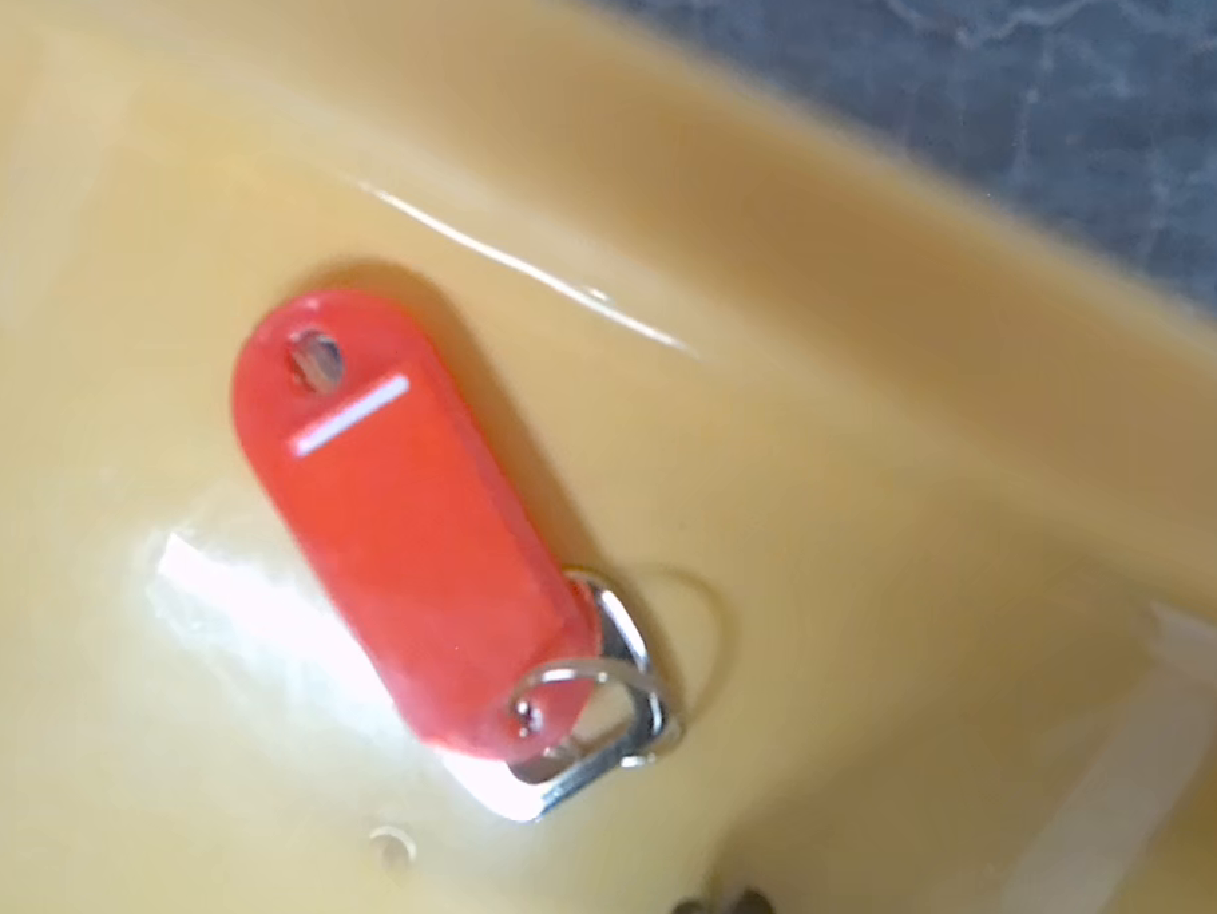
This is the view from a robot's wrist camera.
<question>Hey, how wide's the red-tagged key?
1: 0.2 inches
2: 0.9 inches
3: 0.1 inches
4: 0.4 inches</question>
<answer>2: 0.9 inches</answer>
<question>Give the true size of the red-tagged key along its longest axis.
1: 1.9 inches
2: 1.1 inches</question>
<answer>1: 1.9 inches</answer>
